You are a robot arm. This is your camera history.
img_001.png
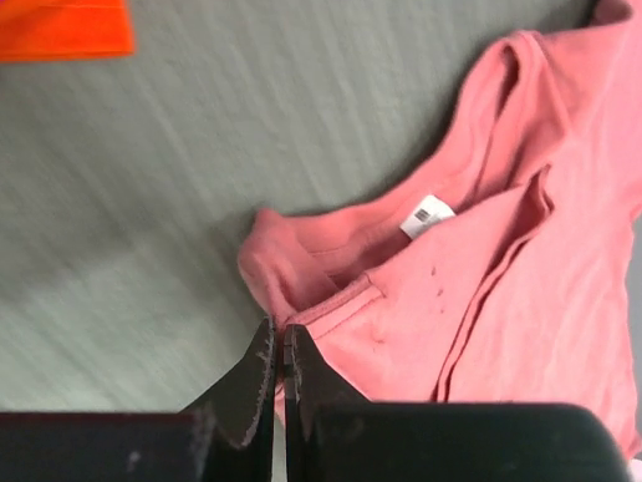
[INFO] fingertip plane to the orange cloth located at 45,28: 5 cm.
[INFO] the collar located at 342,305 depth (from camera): 21 cm.
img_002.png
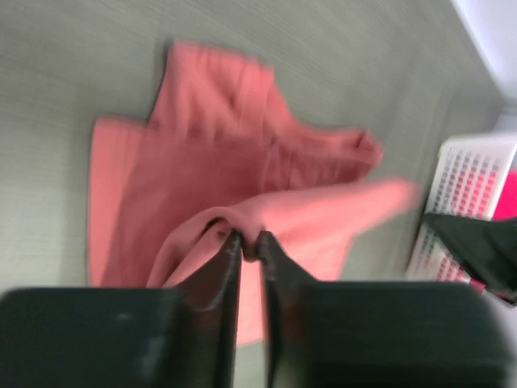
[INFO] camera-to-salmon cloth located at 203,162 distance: 25 cm.
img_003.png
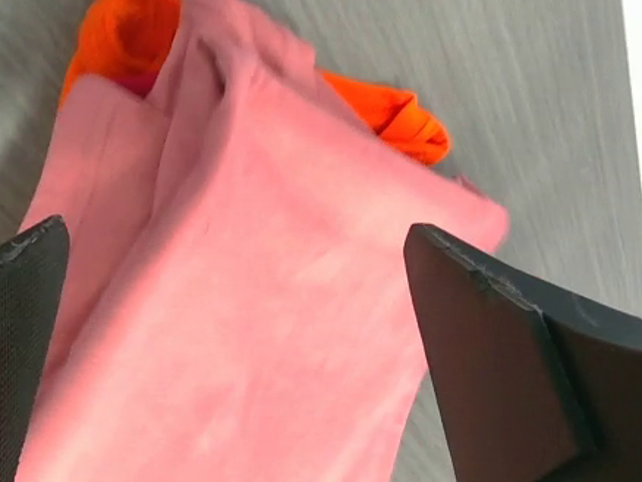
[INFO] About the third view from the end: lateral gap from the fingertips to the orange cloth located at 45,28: Left by 6 cm.
